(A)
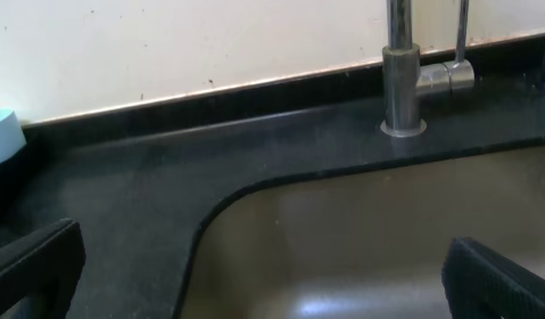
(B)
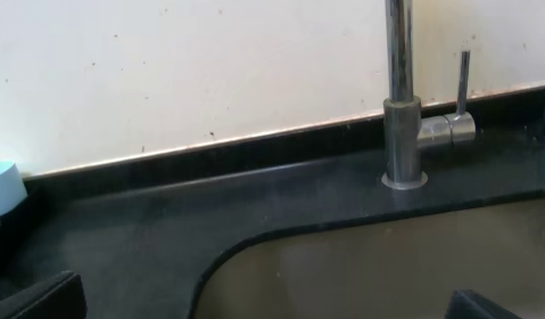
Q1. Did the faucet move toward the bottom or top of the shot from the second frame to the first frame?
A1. top

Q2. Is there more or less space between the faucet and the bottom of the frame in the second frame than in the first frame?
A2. less

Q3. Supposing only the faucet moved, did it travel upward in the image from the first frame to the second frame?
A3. no

